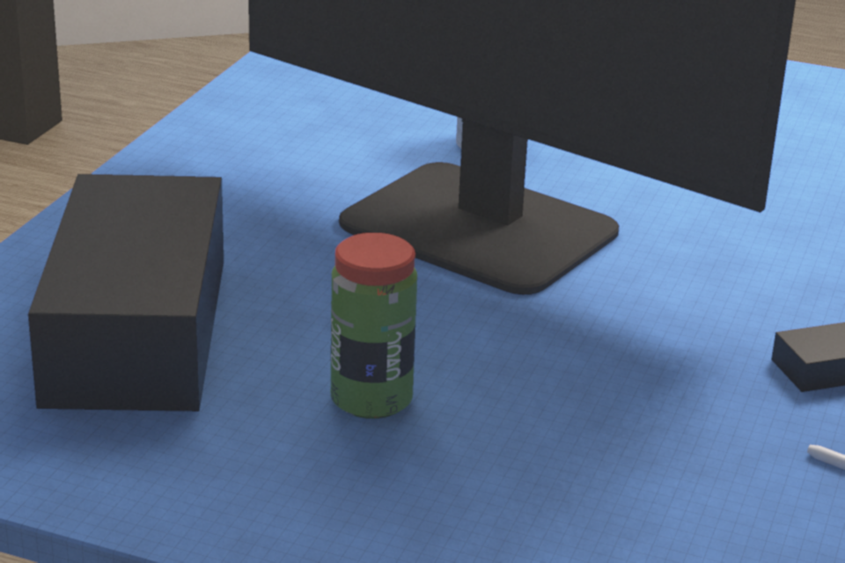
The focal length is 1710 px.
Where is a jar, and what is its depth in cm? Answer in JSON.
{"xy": [373, 325], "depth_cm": 124.8}
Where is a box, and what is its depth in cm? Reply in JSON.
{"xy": [129, 295], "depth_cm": 127.7}
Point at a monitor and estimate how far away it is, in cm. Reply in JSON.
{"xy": [554, 90], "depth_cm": 145.9}
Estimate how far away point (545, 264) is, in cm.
149.8
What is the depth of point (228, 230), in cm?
155.4
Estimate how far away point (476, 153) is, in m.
1.549
